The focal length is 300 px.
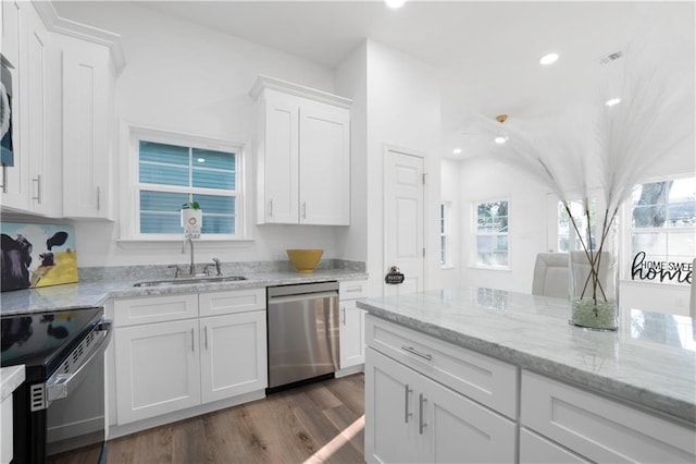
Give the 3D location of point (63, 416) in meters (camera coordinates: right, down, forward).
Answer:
(-0.92, 0.60, 0.99)

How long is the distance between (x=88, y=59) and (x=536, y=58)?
386 centimetres

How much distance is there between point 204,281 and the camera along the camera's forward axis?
2533mm

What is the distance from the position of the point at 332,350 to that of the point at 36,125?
2.45 m

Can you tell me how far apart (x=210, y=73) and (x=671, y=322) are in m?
3.43

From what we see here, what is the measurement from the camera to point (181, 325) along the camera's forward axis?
2.01 m

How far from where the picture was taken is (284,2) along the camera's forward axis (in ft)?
8.09

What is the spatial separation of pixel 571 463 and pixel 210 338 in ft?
6.62

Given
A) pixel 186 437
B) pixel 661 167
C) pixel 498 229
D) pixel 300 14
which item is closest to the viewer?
pixel 661 167

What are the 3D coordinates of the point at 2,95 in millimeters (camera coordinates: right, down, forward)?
(-1230, -486, 1084)

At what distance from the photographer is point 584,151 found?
1020mm

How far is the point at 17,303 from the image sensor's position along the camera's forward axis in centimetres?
150

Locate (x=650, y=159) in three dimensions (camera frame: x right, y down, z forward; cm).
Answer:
(90, -21, 90)

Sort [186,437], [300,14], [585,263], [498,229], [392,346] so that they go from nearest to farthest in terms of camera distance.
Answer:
[585,263]
[392,346]
[186,437]
[300,14]
[498,229]

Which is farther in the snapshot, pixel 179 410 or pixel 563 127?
pixel 179 410

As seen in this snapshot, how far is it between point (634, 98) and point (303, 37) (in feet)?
9.14

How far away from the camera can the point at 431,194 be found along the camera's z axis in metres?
3.24

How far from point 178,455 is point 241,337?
72 cm

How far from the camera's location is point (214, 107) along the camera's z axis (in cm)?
276

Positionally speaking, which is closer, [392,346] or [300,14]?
[392,346]

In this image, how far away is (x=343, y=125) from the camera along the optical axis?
3035 millimetres

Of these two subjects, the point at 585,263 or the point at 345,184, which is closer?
the point at 585,263

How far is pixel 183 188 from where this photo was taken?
2693mm
